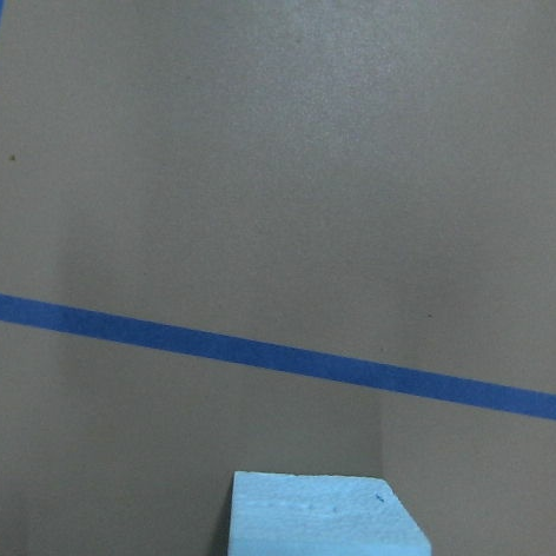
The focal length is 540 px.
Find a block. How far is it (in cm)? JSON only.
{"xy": [291, 518], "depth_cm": 16.5}
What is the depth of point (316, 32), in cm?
21.5
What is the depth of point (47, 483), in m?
0.21
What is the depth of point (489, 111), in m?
0.22
